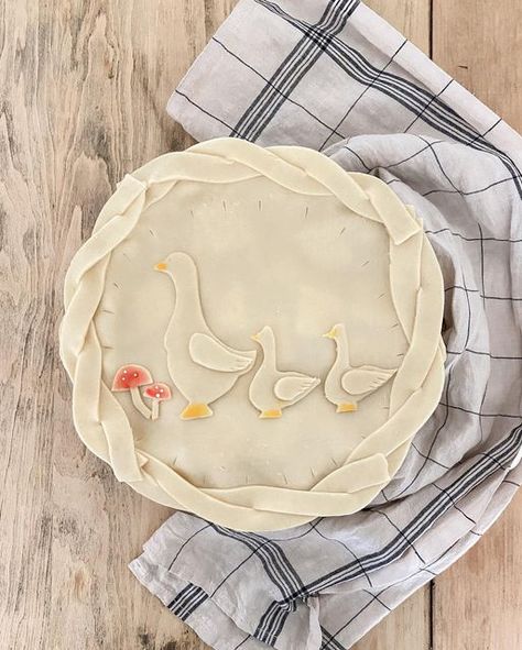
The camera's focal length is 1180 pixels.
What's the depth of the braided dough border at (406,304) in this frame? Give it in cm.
Around 80.1 cm.
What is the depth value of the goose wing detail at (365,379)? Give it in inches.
31.4 in, roughly.
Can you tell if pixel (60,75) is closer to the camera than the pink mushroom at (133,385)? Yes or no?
no
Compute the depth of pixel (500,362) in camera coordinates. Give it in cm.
Its depth is about 91.3 cm.
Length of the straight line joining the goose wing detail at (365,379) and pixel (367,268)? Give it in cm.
approx 7.6 cm
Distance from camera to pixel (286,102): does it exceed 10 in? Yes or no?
yes
